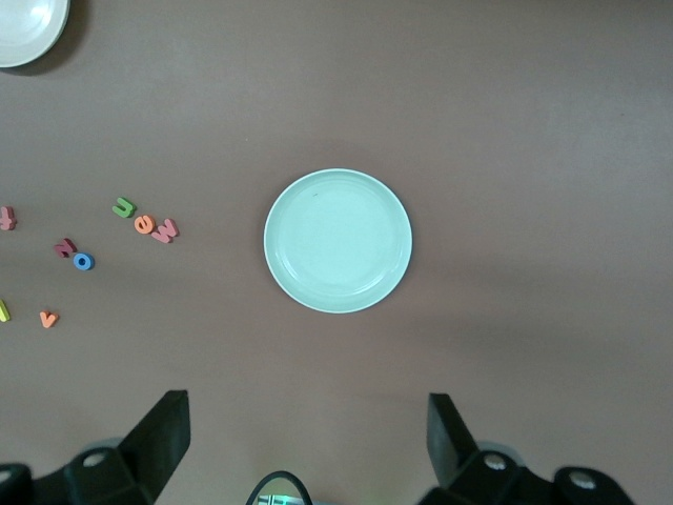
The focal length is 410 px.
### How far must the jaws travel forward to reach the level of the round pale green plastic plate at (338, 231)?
40.8 cm.

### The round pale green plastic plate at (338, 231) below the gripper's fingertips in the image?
No.

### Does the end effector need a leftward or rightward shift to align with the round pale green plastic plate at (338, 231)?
Right.

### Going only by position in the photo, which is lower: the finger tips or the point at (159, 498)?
The point at (159, 498).

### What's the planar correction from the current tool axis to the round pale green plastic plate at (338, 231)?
1.3 cm to the right, then 4.4 cm up.

